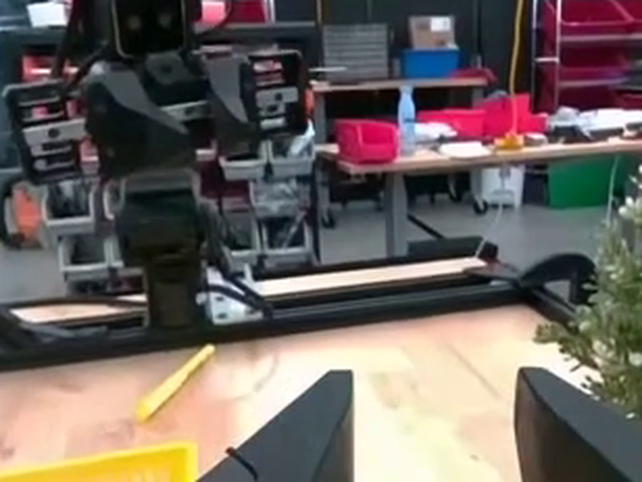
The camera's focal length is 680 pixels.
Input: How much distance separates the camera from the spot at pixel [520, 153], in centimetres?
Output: 238.5 centimetres
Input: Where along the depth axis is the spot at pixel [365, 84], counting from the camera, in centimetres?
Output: 378.4 centimetres
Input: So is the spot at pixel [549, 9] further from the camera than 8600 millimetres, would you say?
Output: No
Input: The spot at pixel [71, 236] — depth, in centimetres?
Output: 223.6 centimetres
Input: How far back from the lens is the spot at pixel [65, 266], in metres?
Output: 2.227 metres
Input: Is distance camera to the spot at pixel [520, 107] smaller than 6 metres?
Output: Yes
